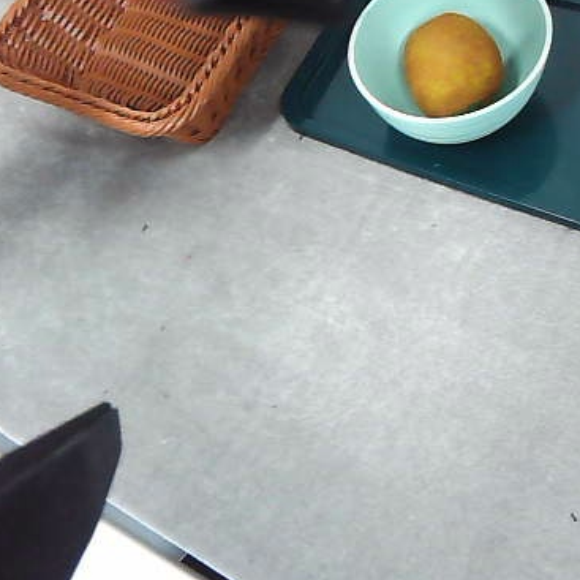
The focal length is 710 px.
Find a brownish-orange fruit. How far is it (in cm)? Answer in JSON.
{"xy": [454, 70], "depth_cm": 42.6}
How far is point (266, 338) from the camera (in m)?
0.43
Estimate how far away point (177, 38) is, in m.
0.55
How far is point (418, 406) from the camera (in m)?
0.39
